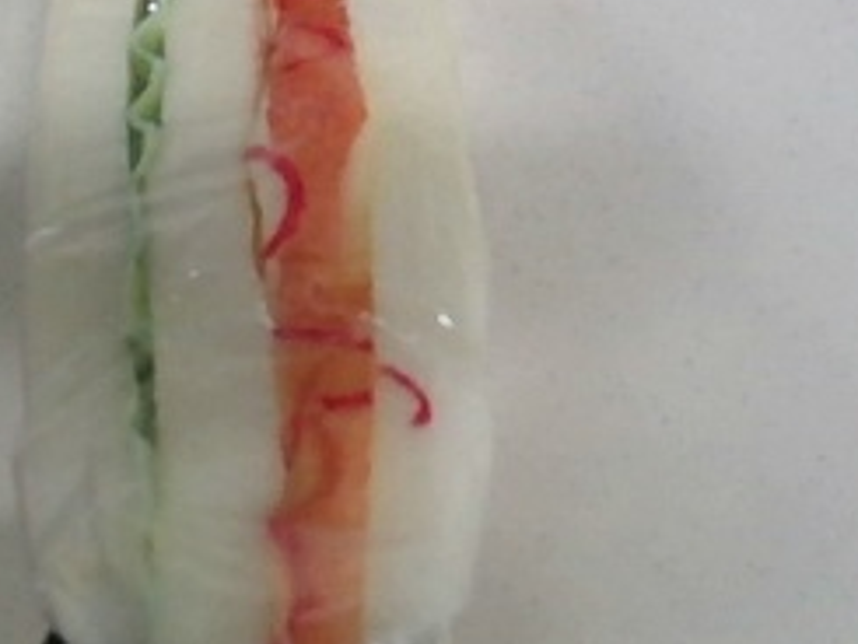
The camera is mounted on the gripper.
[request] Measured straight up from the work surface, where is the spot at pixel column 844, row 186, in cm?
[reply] Around 0.0 centimetres.
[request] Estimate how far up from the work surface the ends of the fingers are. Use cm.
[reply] Around 4.3 centimetres.
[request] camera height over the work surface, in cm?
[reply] Around 20.1 centimetres.
